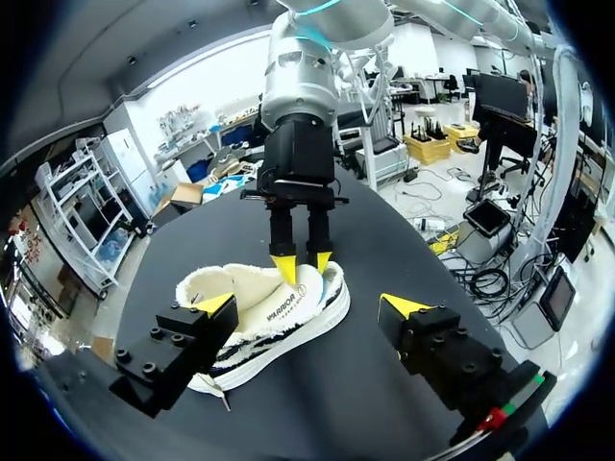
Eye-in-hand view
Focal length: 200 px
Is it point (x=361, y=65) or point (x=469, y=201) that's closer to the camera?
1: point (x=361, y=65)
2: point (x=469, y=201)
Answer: 1
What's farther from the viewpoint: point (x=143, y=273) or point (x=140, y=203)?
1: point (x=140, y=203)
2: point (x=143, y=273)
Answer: 1
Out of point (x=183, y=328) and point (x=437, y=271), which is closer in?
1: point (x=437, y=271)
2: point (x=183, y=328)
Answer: 2
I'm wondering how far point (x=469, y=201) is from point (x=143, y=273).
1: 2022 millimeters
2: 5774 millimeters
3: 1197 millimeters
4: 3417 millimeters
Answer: 1
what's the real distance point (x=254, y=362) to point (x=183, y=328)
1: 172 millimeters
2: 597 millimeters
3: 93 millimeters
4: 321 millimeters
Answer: 1
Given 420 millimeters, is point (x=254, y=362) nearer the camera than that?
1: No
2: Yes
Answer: 2
